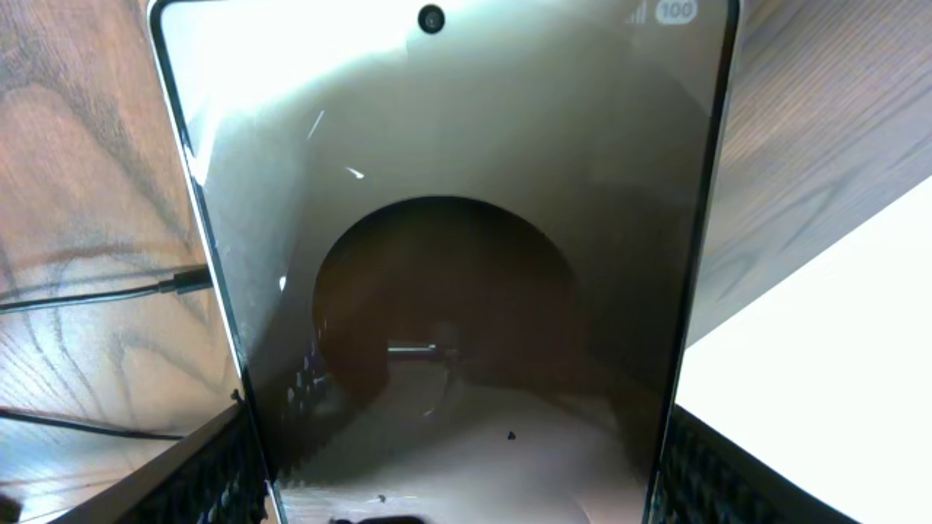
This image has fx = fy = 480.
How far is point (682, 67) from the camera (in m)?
0.072
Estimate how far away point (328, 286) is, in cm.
8.3
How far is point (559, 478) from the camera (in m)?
0.099
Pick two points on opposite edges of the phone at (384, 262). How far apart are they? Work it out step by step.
Actual size: about 8.6 cm
Edge pixels: (208, 262), (696, 262)
Size in the image = 696 - 208 = 488 px
